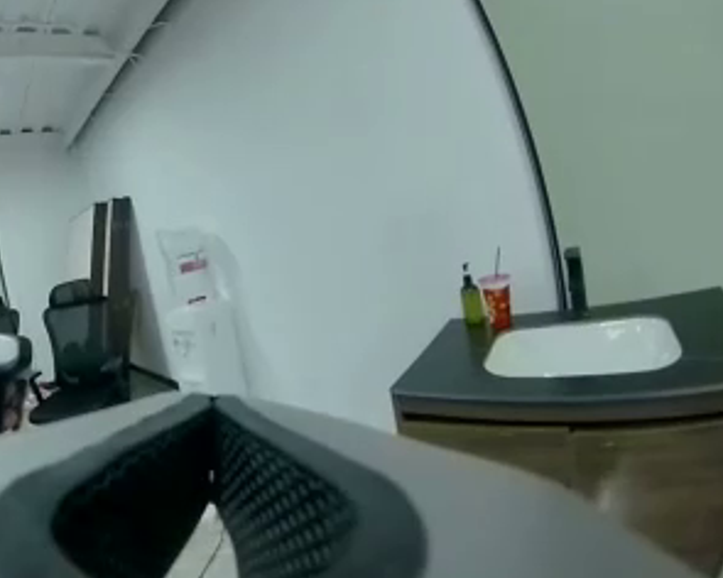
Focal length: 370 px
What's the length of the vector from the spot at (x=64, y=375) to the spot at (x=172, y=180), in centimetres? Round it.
147
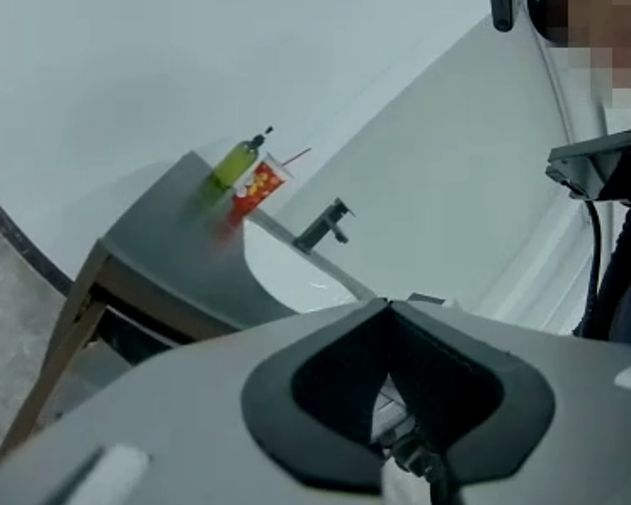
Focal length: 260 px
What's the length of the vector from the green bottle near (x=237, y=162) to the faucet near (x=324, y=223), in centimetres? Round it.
29
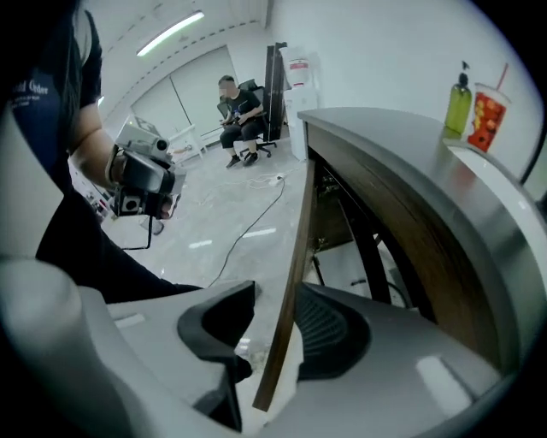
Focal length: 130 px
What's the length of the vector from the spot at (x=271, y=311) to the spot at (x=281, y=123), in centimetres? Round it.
281
